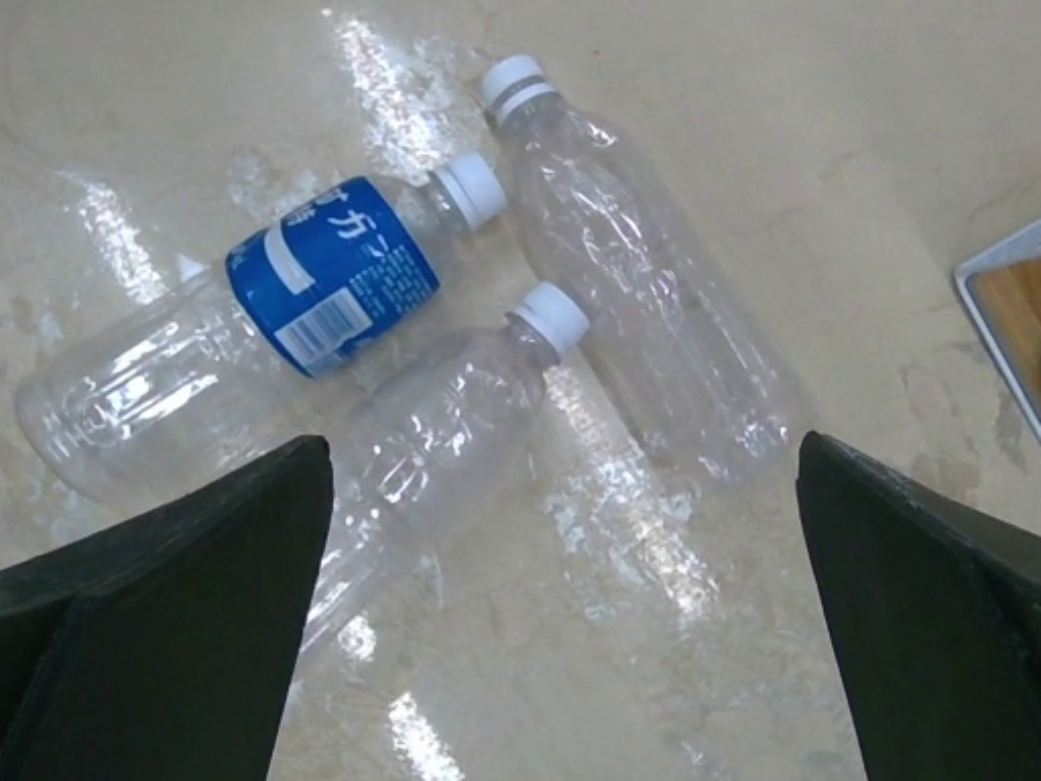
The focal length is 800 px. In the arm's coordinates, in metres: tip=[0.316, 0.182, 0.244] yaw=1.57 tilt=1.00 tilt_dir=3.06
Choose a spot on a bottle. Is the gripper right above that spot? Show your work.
Bottle: at (196, 385)
Where the gripper would land: (511, 451)
Gap right in the image ≈ -0.126 m
Gap up in the image ≈ 0.027 m
Image right, in the arm's axes = (cos(yaw), sin(yaw)) = (cos(1.57), sin(1.57)) = (0.001, 1.000)
Image up, in the arm's axes = (-sin(yaw), cos(yaw)) = (-1.000, 0.001)
Move = gap right × image right + gap up × image up = -0.126 × (0.001, 1.000) + 0.027 × (-1.000, 0.001) = (-0.027, -0.126) m
Target = tip + move = (0.316, 0.182) + (-0.027, -0.126) = (0.289, 0.056) m
Length of the move = √((-0.027)² + (-0.126)²) = 0.129 m
Lined up (within 0.02 m)? 0.129 ≥ 0.02, so no
